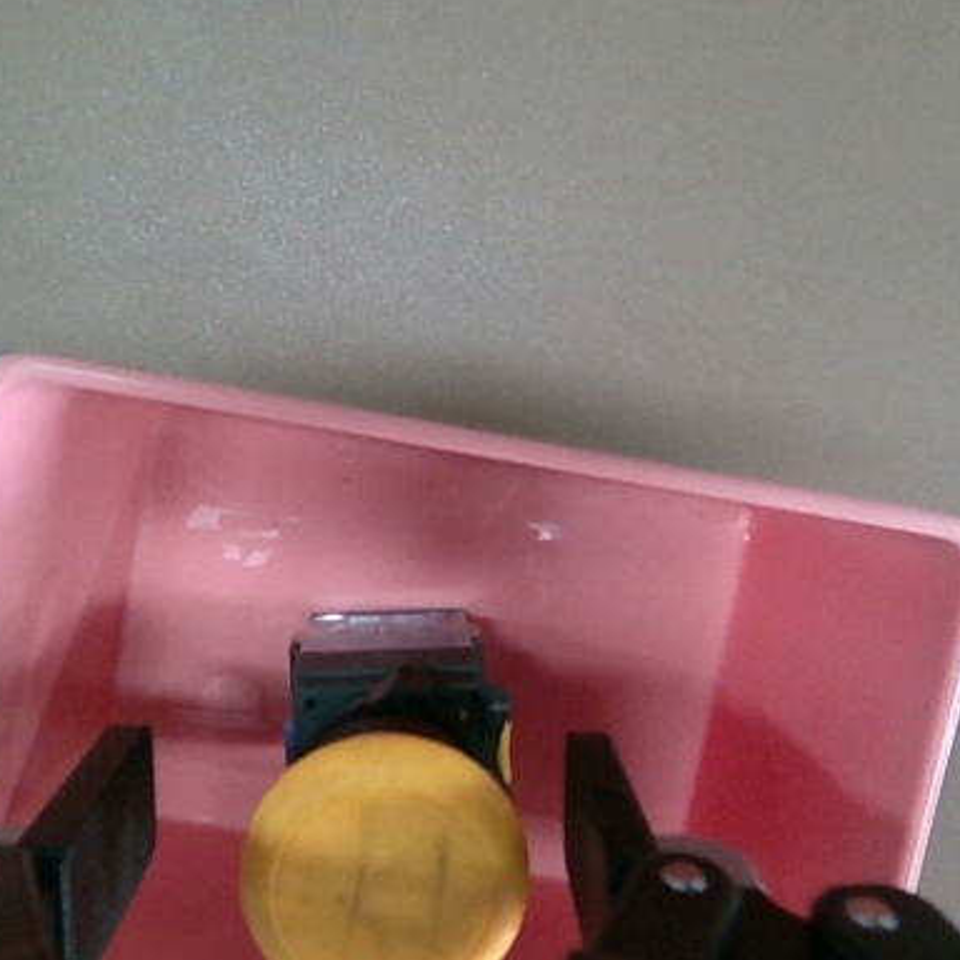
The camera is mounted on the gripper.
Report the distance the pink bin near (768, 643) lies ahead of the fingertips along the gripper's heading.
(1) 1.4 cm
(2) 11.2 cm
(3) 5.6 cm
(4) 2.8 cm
4
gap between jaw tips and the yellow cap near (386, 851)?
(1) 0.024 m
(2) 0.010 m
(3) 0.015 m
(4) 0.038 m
4
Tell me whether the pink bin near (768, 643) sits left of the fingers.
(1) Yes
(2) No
2
